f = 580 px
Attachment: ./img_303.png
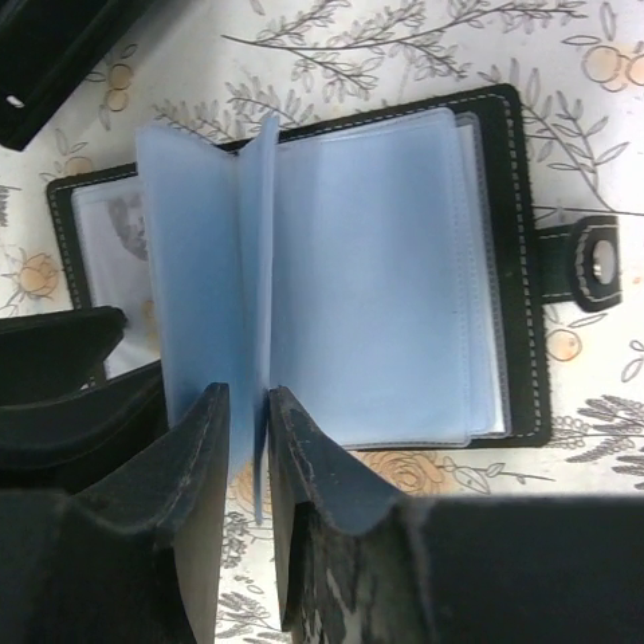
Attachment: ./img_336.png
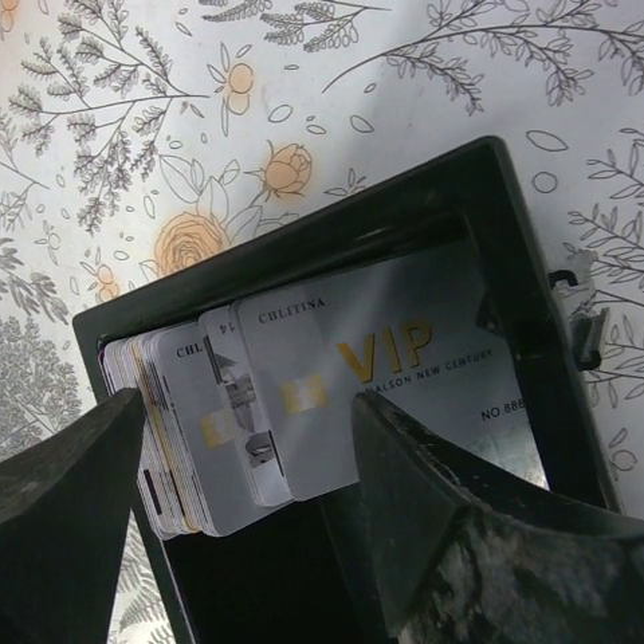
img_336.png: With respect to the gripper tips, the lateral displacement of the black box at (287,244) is 0.9 centimeters right.
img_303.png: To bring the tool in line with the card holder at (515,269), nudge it right.
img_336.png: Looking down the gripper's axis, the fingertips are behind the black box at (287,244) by 2.1 centimeters.
